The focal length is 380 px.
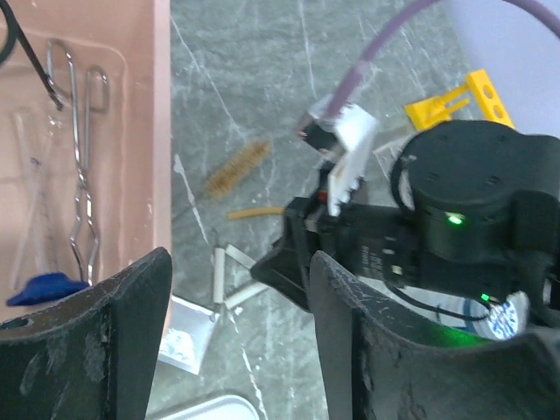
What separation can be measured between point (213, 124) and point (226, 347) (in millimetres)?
242

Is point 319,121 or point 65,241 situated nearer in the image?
point 319,121

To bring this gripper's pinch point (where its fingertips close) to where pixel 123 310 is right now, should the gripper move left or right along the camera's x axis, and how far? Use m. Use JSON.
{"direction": "left", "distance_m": 0.023}

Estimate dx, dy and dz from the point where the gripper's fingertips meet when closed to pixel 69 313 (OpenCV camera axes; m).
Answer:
(-0.031, 0.005, -0.068)

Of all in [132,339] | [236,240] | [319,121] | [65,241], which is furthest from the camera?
[236,240]

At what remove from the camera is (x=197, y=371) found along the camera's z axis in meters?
0.349

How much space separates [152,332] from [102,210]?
0.255 meters

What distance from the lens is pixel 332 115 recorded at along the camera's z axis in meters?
0.251

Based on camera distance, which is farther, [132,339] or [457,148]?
[457,148]

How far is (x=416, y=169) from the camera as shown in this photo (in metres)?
0.204

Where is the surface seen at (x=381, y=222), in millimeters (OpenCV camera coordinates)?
(71, 9, 273)

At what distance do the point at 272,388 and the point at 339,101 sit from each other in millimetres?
288

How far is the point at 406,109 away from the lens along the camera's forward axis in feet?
1.966

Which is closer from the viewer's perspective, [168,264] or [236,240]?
[168,264]

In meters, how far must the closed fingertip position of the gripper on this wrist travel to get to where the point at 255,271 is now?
0.206

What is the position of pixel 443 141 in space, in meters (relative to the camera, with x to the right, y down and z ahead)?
(0.088, -0.037, 0.210)

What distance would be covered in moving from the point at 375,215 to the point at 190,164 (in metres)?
0.214

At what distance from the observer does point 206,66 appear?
1.452ft

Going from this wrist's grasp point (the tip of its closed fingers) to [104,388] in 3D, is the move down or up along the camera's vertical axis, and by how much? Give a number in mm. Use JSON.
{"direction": "down", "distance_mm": 21}

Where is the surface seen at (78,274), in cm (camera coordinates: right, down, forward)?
(-17.5, 5.6, 31.5)

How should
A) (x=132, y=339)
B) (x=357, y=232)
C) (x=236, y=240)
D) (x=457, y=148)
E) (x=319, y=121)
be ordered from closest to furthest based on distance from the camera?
(x=132, y=339) → (x=457, y=148) → (x=319, y=121) → (x=357, y=232) → (x=236, y=240)

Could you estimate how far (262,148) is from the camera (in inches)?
17.72

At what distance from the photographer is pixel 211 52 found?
45.2 cm

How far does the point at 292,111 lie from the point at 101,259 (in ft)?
0.964

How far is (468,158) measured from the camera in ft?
0.645

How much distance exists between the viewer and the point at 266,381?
1.258 ft

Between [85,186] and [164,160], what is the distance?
0.145 meters
